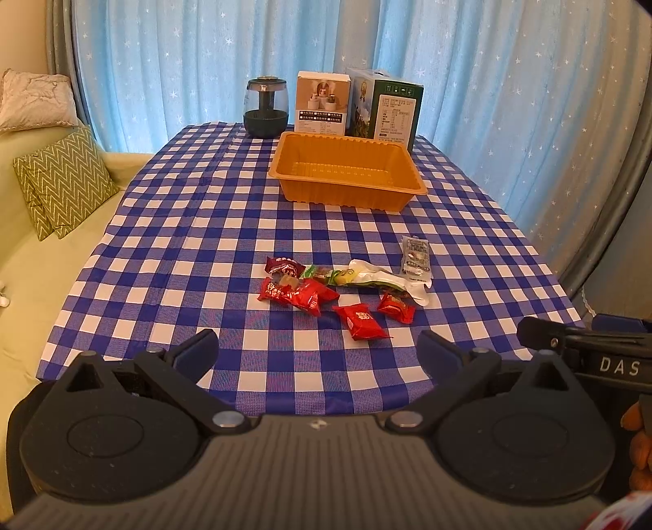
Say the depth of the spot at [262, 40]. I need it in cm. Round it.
83 cm
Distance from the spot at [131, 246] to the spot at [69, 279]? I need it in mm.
641 mm
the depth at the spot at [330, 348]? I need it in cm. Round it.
33 cm
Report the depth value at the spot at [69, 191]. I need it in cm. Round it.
90 cm
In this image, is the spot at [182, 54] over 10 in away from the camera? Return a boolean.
true
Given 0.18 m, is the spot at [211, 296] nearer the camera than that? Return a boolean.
false
